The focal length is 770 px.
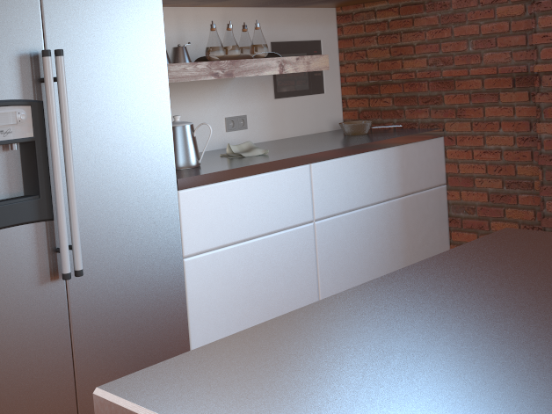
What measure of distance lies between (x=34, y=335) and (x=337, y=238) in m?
1.66

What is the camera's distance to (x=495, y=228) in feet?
14.4

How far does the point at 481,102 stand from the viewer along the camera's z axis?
169 inches

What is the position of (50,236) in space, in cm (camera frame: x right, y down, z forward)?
(-78, 10, 266)

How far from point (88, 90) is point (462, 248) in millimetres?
1656

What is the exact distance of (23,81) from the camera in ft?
8.30

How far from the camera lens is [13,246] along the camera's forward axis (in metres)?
2.56

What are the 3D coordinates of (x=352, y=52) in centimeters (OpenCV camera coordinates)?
(48, -97, 481)

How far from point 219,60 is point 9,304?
5.13ft

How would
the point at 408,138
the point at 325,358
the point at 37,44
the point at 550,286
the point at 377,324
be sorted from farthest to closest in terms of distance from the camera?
the point at 408,138, the point at 37,44, the point at 550,286, the point at 377,324, the point at 325,358

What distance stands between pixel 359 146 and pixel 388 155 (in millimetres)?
257

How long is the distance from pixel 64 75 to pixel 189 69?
681 mm

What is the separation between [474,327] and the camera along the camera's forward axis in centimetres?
108

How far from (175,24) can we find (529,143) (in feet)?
6.42

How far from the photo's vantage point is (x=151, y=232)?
2980 mm

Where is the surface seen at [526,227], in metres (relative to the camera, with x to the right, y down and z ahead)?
(1.33, 0.10, 4.26)

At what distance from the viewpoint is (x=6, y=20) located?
246cm

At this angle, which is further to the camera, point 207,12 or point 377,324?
point 207,12

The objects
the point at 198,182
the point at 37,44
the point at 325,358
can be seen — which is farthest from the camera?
the point at 198,182

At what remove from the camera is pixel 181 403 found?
34.9 inches

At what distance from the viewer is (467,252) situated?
4.85 feet

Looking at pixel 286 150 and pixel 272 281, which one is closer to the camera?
pixel 272 281

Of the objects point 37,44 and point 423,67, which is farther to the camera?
point 423,67
